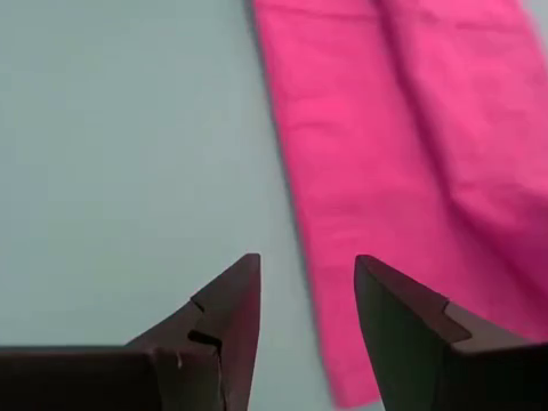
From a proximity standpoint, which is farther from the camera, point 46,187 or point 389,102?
point 389,102

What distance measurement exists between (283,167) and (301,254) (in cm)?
5.3

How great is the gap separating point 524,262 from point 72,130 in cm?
27.1

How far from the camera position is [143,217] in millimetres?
190

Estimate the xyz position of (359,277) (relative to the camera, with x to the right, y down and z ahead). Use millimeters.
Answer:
(22, 19, 97)

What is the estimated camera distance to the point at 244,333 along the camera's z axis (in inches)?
3.03

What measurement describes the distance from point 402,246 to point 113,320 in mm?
159

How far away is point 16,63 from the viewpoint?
20.3 centimetres

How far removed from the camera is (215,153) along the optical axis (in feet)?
0.700

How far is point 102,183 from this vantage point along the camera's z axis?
19.1 cm

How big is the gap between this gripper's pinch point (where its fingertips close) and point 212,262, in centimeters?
9.2

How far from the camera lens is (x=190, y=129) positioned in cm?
21.5

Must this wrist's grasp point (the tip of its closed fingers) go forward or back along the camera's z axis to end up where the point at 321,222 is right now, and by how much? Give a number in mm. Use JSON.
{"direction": "forward", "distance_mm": 100}

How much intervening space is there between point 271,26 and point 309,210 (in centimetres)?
13.5

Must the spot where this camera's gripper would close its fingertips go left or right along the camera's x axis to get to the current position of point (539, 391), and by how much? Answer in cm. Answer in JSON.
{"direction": "right", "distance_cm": 2.0}

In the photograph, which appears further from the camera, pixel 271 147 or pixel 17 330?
pixel 271 147

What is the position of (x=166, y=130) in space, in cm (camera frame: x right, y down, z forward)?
(-6.2, -4.3, 21.1)

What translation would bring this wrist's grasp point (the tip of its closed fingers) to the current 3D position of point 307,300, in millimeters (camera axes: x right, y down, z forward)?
(8, 31, 86)

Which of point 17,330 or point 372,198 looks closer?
point 17,330

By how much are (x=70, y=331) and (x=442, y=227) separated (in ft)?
0.692

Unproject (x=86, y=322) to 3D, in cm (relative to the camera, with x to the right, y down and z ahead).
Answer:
(-8.6, 5.4, 16.7)

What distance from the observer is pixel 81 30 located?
0.221 meters

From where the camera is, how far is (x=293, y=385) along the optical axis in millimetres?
177

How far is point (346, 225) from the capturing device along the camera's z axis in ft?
0.693

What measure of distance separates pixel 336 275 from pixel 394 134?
4.09 inches
